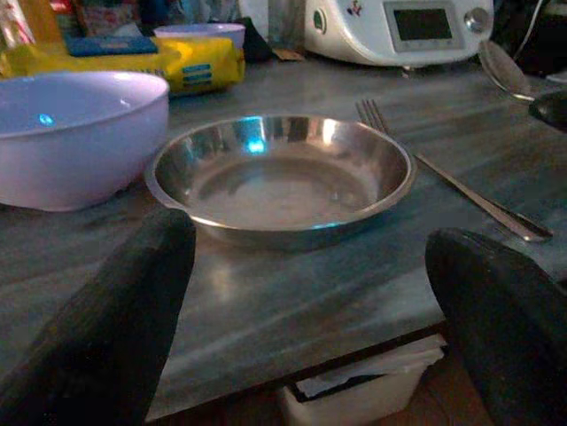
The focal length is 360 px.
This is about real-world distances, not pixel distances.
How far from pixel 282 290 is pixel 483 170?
183 millimetres

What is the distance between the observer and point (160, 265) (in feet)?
0.25

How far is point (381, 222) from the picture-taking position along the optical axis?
206mm

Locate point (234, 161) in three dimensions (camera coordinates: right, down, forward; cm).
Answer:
(-3.8, -3.5, 25.7)

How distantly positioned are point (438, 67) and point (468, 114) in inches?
8.19

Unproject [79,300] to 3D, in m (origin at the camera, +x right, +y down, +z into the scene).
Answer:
(-0.036, 0.016, 0.062)

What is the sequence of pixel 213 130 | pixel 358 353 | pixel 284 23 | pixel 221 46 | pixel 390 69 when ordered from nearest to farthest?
pixel 358 353
pixel 213 130
pixel 221 46
pixel 390 69
pixel 284 23

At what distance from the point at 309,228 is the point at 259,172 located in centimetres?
10.1

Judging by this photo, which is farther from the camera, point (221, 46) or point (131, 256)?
point (221, 46)

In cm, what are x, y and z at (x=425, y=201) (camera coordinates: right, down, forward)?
(8.6, -0.6, 22.4)

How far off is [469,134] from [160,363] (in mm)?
321

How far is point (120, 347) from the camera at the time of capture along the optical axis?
6.0cm

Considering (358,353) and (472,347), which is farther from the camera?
(358,353)

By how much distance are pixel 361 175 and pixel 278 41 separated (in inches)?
20.71

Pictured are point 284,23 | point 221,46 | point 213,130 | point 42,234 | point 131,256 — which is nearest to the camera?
point 131,256

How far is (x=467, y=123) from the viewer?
13.42 inches

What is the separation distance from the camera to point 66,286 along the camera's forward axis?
0.17 m

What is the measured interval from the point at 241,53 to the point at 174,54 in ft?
0.26

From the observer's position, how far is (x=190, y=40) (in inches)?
16.32

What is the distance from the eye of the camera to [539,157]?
10.82 inches

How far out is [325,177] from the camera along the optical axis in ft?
0.81

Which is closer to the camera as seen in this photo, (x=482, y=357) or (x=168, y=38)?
(x=482, y=357)

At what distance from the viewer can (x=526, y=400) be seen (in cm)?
6.3
